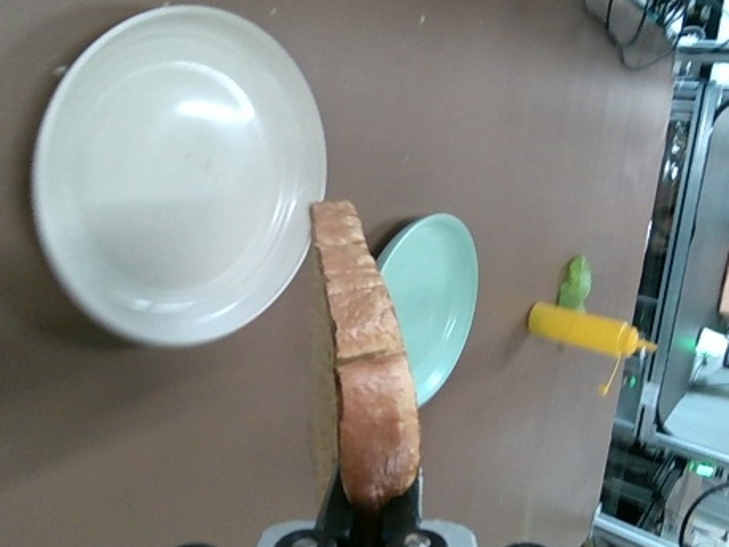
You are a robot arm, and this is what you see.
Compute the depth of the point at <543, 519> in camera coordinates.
About 1.204 m.
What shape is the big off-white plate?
Round
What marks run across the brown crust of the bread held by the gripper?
Creases across its width
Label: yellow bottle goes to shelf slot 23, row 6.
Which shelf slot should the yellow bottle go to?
The yellow bottle should go to shelf slot 23.
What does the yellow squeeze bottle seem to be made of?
Plastic
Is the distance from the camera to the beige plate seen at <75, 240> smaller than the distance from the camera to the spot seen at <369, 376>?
Nope.
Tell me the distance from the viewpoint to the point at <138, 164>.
About 0.355 m.
